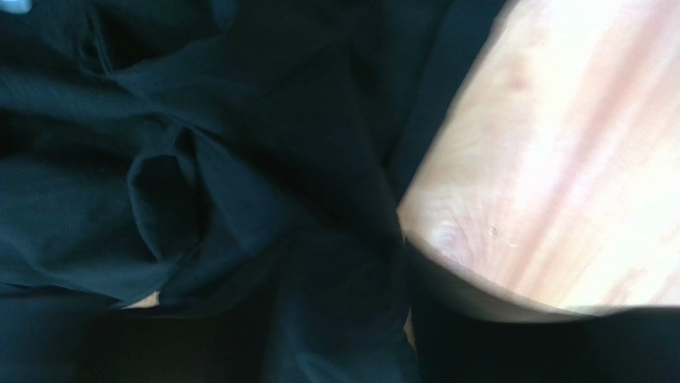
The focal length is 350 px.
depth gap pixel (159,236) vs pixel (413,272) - 5.1 centimeters
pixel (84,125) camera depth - 15.0 centimeters
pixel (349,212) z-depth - 15.3 centimeters
